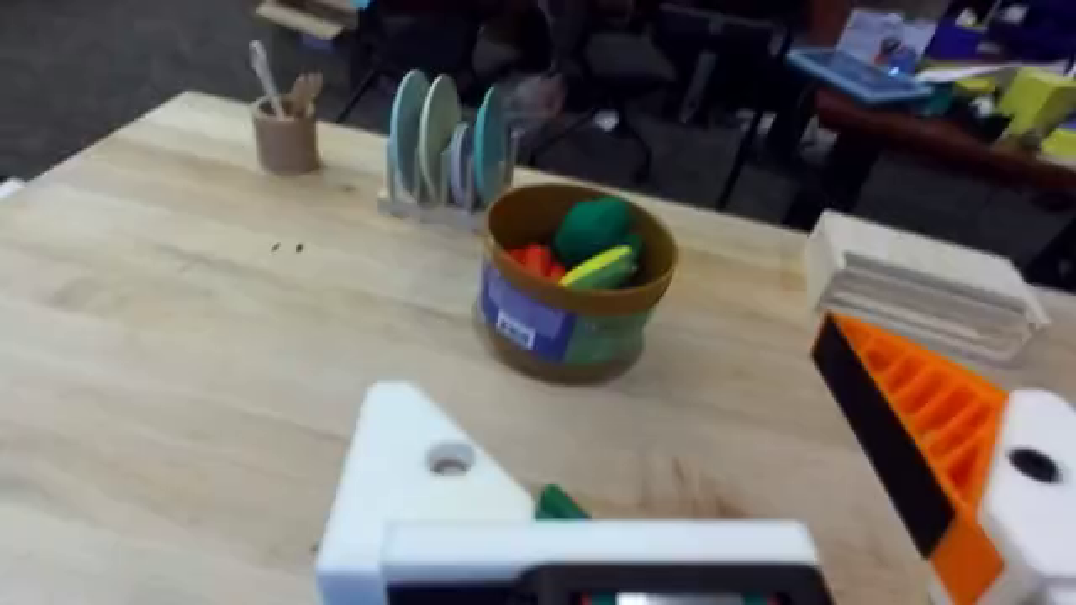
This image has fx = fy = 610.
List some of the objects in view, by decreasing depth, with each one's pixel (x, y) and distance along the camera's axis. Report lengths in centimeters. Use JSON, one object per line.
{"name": "green object", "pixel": [942, 98], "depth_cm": 143.1}
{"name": "yellow box", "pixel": [969, 86], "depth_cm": 142.8}
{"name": "yellow box", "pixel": [1061, 145], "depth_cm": 135.4}
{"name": "yellow box", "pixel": [1041, 99], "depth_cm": 135.0}
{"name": "beige utensil cup", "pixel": [288, 145], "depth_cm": 60.0}
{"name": "pastel plate", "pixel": [441, 110], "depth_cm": 55.2}
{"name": "pastel plate", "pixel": [491, 131], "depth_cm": 55.2}
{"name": "pastel plate", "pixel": [461, 143], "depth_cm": 55.1}
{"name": "pastel plate", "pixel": [414, 88], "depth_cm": 54.0}
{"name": "red toy vegetable", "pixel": [537, 259], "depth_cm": 45.7}
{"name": "green object", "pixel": [590, 227], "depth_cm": 44.1}
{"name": "green object", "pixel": [612, 268], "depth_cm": 42.7}
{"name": "brown round basket", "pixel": [542, 328], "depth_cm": 41.4}
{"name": "green object", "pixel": [553, 503], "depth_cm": 35.2}

